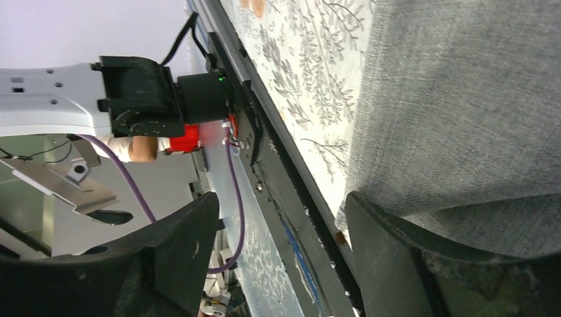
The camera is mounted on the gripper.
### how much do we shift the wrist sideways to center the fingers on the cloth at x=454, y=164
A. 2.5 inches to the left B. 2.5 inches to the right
B

